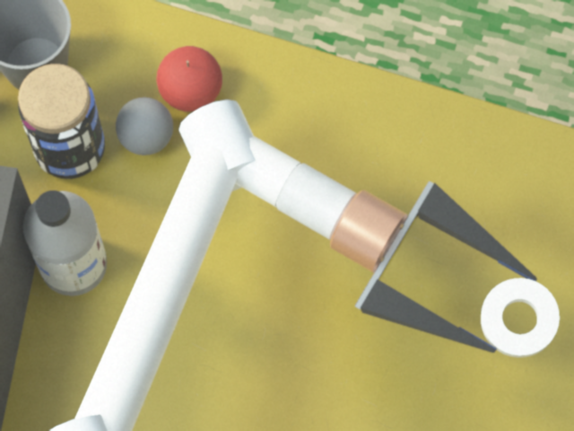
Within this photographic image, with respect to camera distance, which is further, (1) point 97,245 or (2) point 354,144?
(2) point 354,144

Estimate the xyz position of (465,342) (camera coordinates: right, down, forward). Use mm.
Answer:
(156, 111, 1453)

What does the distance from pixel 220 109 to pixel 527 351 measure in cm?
34.9

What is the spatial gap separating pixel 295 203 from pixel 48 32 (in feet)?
1.189

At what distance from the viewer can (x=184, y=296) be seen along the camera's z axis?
1.397m

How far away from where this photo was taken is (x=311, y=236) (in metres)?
1.624

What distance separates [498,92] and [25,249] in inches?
48.60

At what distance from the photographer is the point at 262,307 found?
1.599m

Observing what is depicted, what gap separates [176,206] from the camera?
1442 mm

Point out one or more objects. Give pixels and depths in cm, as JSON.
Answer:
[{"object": "ball", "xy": [144, 126], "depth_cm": 160.3}]

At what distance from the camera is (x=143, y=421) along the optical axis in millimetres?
1560

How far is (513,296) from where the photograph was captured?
1.454 meters

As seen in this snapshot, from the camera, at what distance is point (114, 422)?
129.9cm

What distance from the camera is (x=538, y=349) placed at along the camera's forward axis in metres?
1.443

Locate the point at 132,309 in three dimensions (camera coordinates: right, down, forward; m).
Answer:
(-0.128, 0.078, 1.369)

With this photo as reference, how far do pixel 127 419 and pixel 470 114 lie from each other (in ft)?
1.781

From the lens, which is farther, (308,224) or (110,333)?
(110,333)
